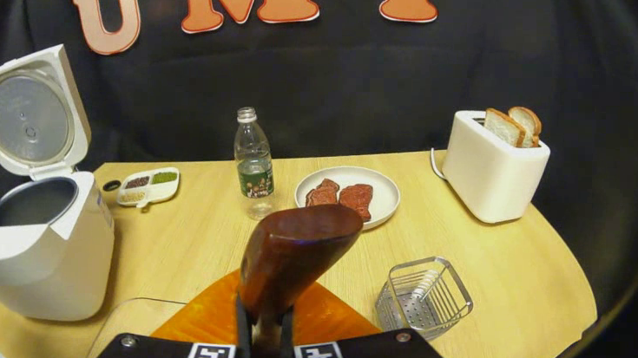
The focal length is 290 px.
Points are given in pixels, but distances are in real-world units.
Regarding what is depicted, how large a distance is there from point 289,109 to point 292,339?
73.5 cm

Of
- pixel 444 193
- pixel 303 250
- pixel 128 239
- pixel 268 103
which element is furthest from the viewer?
pixel 268 103

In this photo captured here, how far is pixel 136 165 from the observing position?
0.74 m

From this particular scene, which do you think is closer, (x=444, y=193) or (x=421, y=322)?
(x=421, y=322)

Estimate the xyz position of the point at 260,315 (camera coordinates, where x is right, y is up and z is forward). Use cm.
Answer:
(-1.9, -6.0, 9.5)

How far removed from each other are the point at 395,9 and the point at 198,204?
0.74 m

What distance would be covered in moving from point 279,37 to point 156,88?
416mm

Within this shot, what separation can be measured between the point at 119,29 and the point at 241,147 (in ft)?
2.16

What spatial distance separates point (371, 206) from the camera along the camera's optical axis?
52.7 centimetres

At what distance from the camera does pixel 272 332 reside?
0.303ft

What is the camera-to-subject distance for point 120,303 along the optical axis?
304 mm

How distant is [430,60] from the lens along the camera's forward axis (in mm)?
686

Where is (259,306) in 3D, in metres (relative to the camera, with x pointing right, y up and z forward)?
(-0.019, -0.054, 0.092)

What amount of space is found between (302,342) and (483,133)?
0.49 metres

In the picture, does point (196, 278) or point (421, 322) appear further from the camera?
point (196, 278)

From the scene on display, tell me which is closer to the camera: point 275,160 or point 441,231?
point 441,231

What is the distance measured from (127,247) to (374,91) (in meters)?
0.74

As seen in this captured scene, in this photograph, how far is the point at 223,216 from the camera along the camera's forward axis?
0.53 meters

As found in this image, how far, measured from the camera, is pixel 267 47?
2.117ft

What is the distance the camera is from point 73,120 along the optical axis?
0.32 metres

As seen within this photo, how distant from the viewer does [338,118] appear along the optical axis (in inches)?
30.72

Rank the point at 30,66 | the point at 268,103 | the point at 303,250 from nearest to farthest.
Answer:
the point at 303,250
the point at 30,66
the point at 268,103

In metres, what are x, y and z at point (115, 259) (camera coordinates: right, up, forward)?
(-0.350, -0.182, 0.389)
